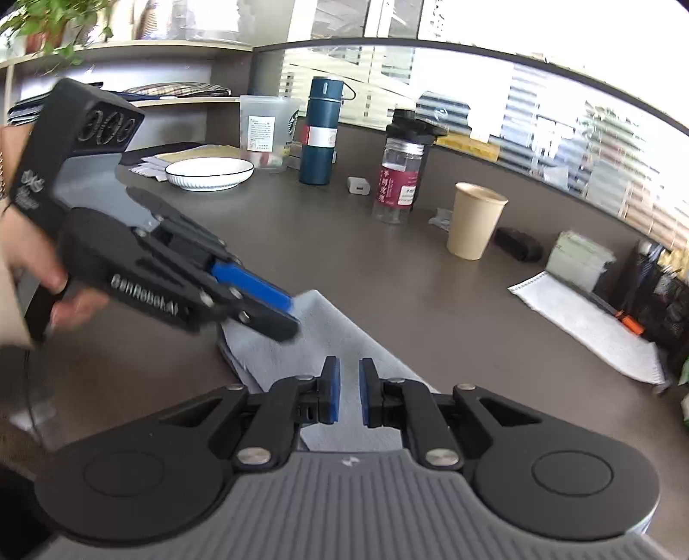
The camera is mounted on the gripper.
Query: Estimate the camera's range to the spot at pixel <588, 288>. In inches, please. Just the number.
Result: 15.2
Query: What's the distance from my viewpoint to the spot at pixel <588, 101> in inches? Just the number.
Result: 14.3
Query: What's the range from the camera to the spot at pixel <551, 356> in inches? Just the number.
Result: 9.2
